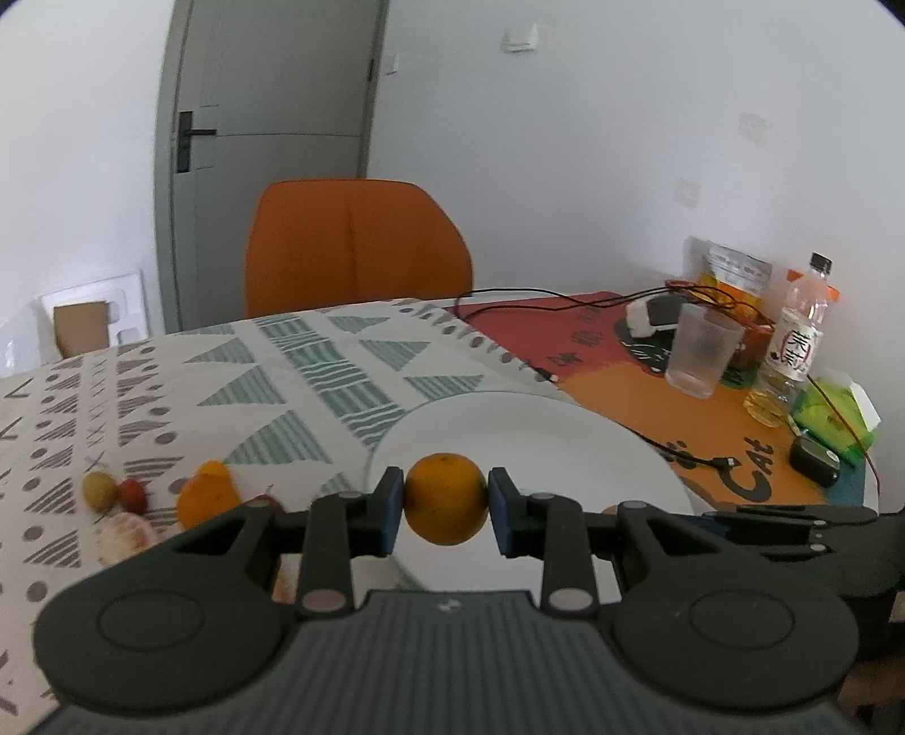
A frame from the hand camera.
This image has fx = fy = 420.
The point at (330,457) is 0 inches above the work surface.
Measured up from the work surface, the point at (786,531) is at 4 inches.
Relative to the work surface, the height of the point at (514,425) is 1 inch.
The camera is 8 inches above the work surface.
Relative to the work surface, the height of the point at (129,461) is 0 inches.
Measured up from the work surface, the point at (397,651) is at 6 inches.
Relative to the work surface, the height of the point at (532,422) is 1 inch.
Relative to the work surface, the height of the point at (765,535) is 3 inches.
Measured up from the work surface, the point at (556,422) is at 1 inch.
